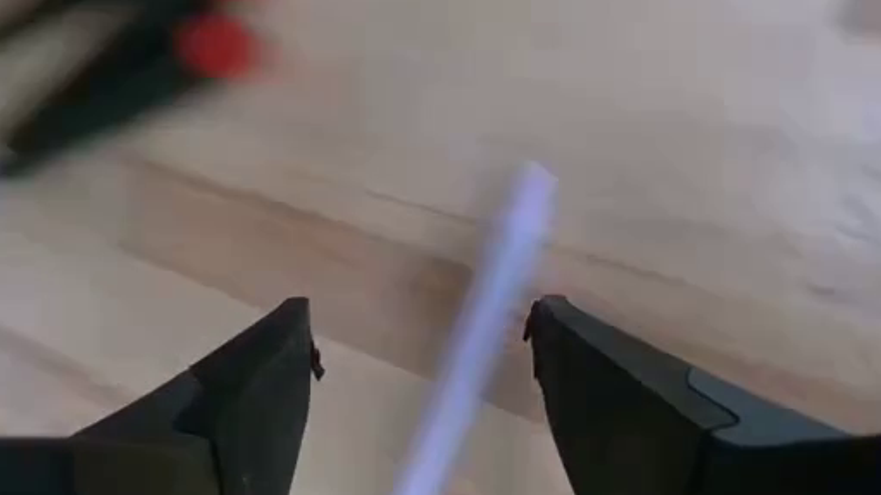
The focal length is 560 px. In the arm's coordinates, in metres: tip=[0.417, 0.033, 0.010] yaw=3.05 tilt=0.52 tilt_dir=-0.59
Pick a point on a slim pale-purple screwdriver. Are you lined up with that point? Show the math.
Slim pale-purple screwdriver: pixel (478, 326)
Going straight down, the gripper lands at: (461, 294)
Offset right in the picture ≈ 0.004 m
Offset up in the picture ≈ -0.007 m
Picture right, in the arm's axes = (cos(yaw), sin(yaw)) = (cos(3.05), sin(3.05)) = (-0.996, 0.091)
Picture up, in the arm's axes = (-sin(yaw), cos(yaw)) = (-0.091, -0.996)
Move = offset right · picture right + offset up · picture up = 0.004 · (-0.996, 0.091) + (-0.007) · (-0.091, -0.996) = (-0.003, 0.007) m
New position = tip + move = (0.417, 0.033) + (-0.003, 0.007) = (0.414, 0.040) m
Distance to move = √((-0.003)² + 0.007²) = 0.008 m
Lined up (within 0.02 m)? 0.008 < 0.02, so yes
